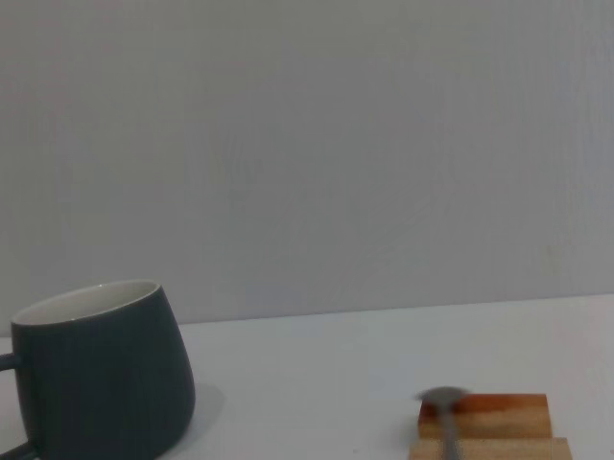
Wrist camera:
So how far is the grey cup at (101, 375) from pixel (206, 133)? (Unit: inches) Leave out the unit. 10.3
Measured from the camera, is pixel (509, 131) farther than pixel (537, 360)? Return a boolean. true
Please tell me the depth of the grey cup at (101, 375) as seen from the camera. (Unit: inches) Leave out the unit. 11.9
Pixel (142, 403) vs pixel (473, 239): is the first one farther from the camera? Return a boolean. false
Need depth of pixel (206, 133) from the camera. (Unit: inches) Leave out the unit. 20.0
Find the distance between pixel (419, 353) and the camera. (Unit: inches) Leave out the unit. 16.5
Let me know the depth of pixel (217, 227). (Unit: inches) Leave out the unit. 21.0
Judging from the image, how far is pixel (537, 360) from pixel (419, 353)? (Unit: inches) Leave out the unit. 3.1
